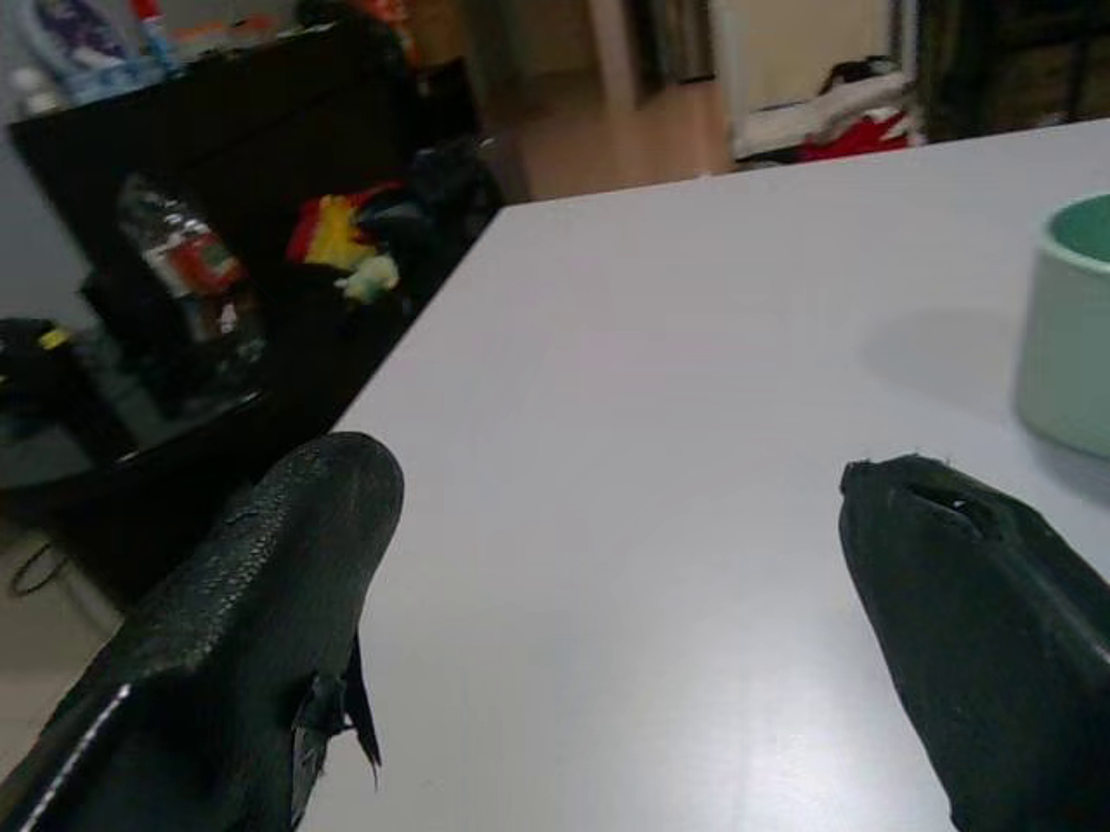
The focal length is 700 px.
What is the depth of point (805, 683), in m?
0.217
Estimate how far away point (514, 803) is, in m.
0.207
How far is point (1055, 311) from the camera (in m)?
0.264
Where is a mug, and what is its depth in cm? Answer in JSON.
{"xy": [1069, 328], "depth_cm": 25.9}
